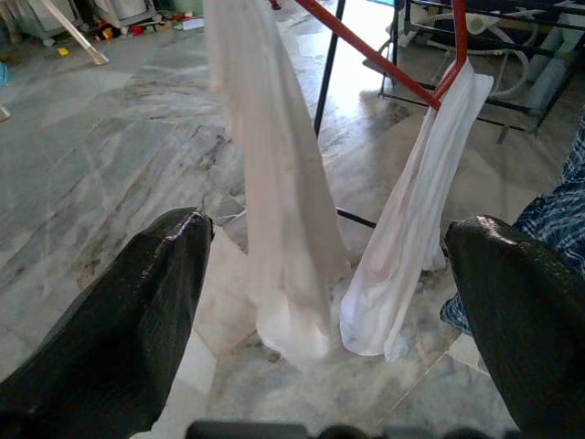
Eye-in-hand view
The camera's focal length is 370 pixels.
(1) Quick one: the spot at x=417, y=407 or the spot at x=154, y=244, which is farther out from the camera?
(A) the spot at x=154, y=244
(B) the spot at x=417, y=407
Solution: (B)
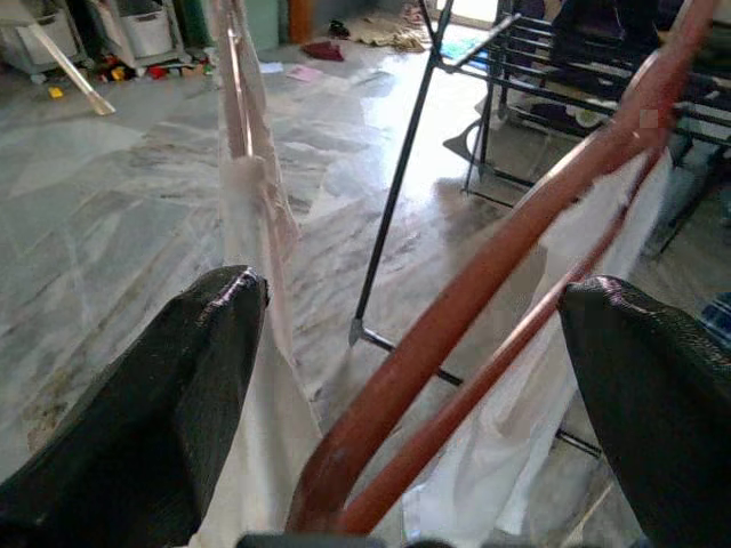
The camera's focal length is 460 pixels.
(2) Quick one: the spot at x=480, y=217 or the spot at x=222, y=292, which is farther out from the camera?
(A) the spot at x=222, y=292
(B) the spot at x=480, y=217
Solution: (B)
